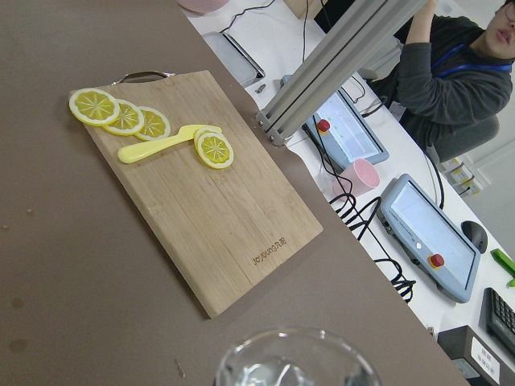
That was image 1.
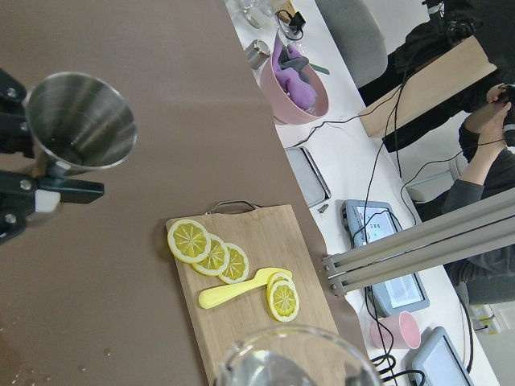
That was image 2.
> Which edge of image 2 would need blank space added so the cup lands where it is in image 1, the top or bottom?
bottom
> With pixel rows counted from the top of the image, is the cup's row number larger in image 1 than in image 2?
no
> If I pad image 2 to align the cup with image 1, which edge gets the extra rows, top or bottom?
bottom
